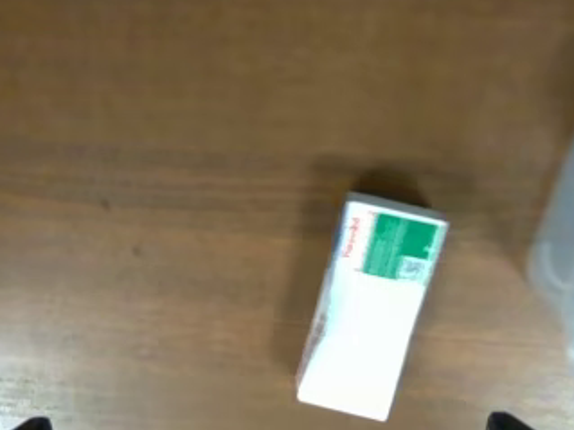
Q: At what distance from the camera does the carton at (373, 330) appear?
A: 21.9 cm B: 31.1 cm
A: B
Q: Tell me whether the spot at pixel (121, 306) is closer to the camera than the spot at pixel (436, 22).
A: Yes B: No
A: B
Q: Is the spot at pixel (396, 22) more than 71 cm from where the picture was taken?
A: No B: Yes
A: A
Q: The spot at pixel (114, 191) — depth?
A: 33.4 cm B: 16.7 cm
A: A
Q: Who's farther from the camera here, the spot at pixel (430, 38) or the spot at pixel (35, 333)?
A: the spot at pixel (35, 333) B: the spot at pixel (430, 38)
A: A
Q: how far between the spot at pixel (114, 191) and the carton at (373, 330)
A: 24.9 cm B: 37.5 cm C: 16.5 cm D: 56.5 cm
A: C
Q: How far off is the spot at pixel (436, 22) from the spot at pixel (175, 331)?
A: 38.8 cm B: 66.2 cm C: 22.7 cm D: 113.1 cm
A: C
